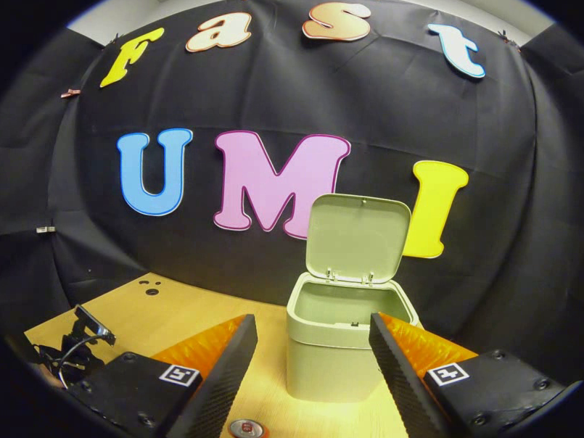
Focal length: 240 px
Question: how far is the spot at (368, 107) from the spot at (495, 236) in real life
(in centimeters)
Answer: approx. 56.7 centimeters

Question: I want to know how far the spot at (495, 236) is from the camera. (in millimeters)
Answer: approx. 500 millimeters

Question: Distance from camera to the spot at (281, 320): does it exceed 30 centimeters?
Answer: yep

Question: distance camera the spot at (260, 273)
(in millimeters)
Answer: approx. 700 millimeters

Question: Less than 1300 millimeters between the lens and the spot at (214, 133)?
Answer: yep

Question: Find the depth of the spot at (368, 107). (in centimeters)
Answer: approx. 49.3 centimeters

